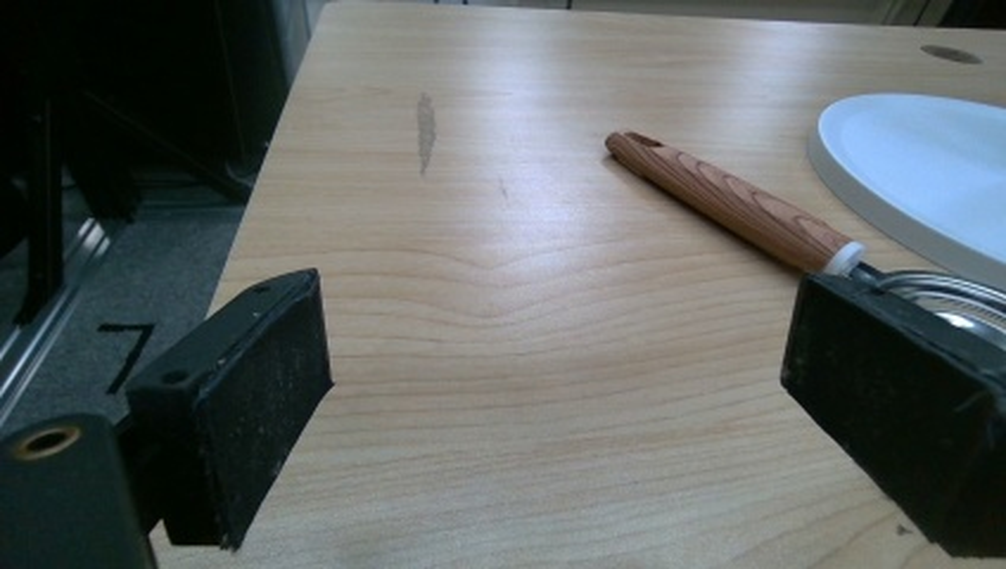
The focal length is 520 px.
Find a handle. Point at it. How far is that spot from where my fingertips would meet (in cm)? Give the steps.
Where the fingertips would meet: at (549, 293), depth: about 11.2 cm
Handle: at (767, 219), depth: about 19.9 cm
Ahead = object depth - fingertip depth = 19.9 - 11.2 = 8.7 cm
Right of the fingertips: about 9.3 cm
Down from the fingertips: about -2.7 cm
Straight-line distance = sqrt(ahead^2 + right^2 + down^2) = sqrt(8.7^2 + 9.3^2 + (-2.7)^2) = 13.0 cm
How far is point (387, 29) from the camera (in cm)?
37.6
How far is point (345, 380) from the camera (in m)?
0.147
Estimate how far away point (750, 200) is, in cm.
20.6
